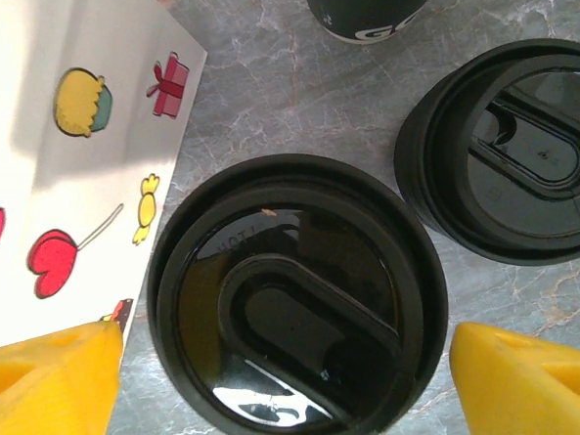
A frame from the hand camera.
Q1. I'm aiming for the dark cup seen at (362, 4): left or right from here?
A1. right

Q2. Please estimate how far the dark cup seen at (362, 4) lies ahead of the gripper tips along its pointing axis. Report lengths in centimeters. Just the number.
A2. 10.1

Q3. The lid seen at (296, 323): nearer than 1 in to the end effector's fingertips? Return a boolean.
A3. True

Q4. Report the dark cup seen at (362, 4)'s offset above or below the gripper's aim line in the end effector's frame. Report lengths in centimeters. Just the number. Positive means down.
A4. -7.5

